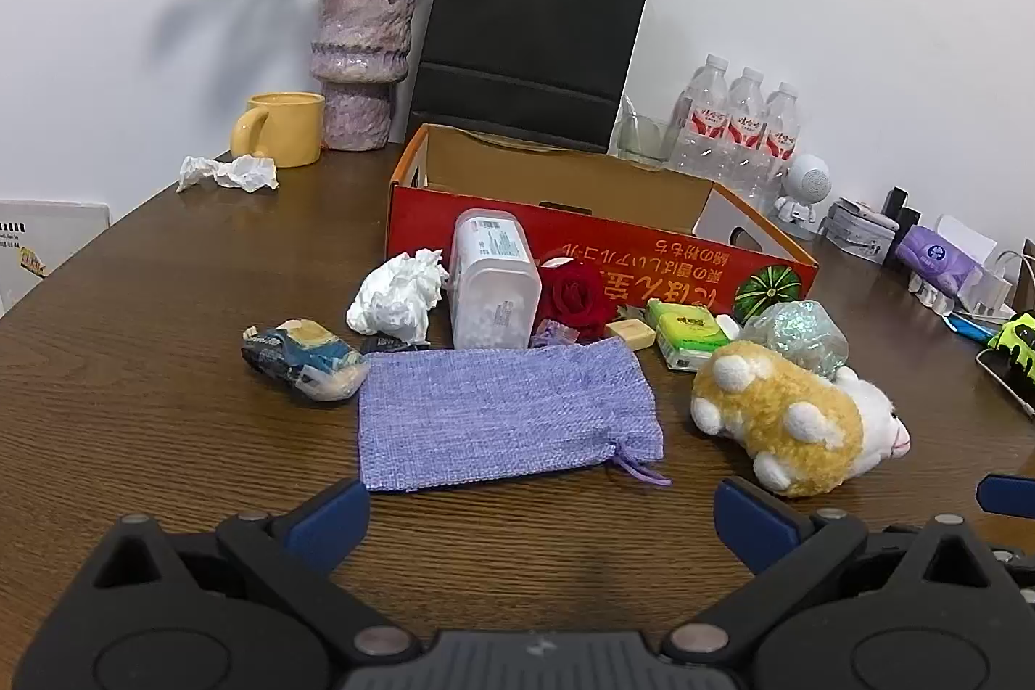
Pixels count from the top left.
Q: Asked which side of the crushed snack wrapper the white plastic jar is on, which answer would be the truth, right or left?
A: Right
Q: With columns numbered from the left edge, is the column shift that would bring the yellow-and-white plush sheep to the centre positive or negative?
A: Negative
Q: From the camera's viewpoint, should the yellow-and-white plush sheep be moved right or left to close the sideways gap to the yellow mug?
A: Left
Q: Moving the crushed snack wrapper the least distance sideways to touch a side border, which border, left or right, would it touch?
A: Left
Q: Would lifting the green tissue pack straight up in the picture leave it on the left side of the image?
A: No
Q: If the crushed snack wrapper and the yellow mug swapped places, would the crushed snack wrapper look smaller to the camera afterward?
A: Yes
